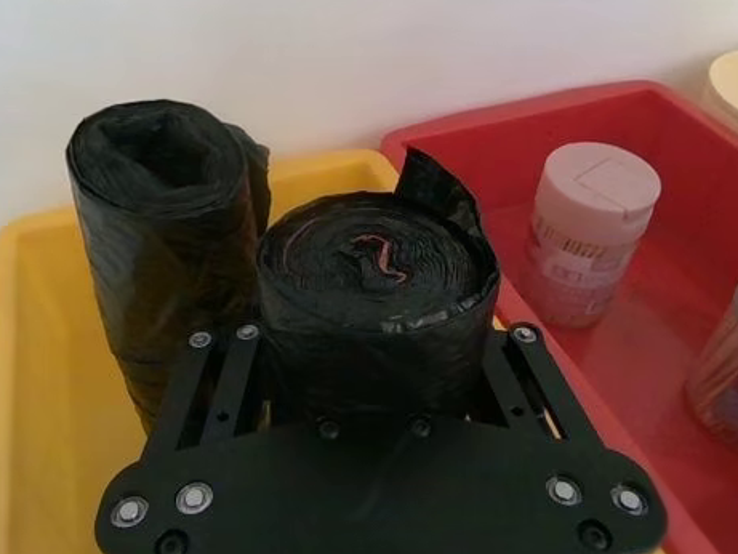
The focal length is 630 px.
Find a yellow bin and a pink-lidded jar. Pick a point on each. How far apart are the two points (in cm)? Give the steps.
Yellow bin: at (61, 433), depth ≈ 25.9 cm
Pink-lidded jar: at (599, 192), depth ≈ 28.3 cm
Difference across the image ≈ 25.3 cm
Depth difference = 28.3 − 25.9 = 2.4 cm
Straight-line distance = √(difference across the image² + depth difference²) = √(25.3² + 2.4²) = 25.4 cm
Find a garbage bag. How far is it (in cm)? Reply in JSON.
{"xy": [378, 282], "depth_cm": 12.9}
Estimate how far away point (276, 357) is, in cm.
13.9
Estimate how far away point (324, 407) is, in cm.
13.2
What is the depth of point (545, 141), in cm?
36.8
